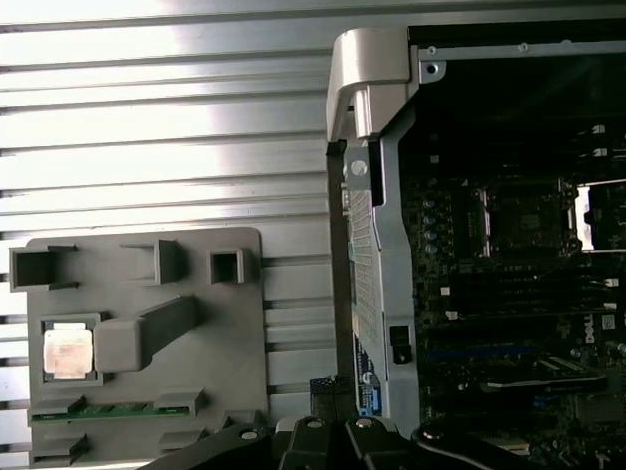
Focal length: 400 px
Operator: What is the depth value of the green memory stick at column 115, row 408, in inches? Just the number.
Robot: 13.8
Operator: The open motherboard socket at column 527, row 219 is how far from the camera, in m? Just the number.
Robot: 0.358
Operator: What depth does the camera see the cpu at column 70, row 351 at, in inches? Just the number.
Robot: 13.7
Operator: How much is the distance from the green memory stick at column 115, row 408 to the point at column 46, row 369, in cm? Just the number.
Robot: 7.0
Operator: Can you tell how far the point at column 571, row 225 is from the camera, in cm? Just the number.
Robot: 35.4
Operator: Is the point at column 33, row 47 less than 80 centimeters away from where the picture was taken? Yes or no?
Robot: yes
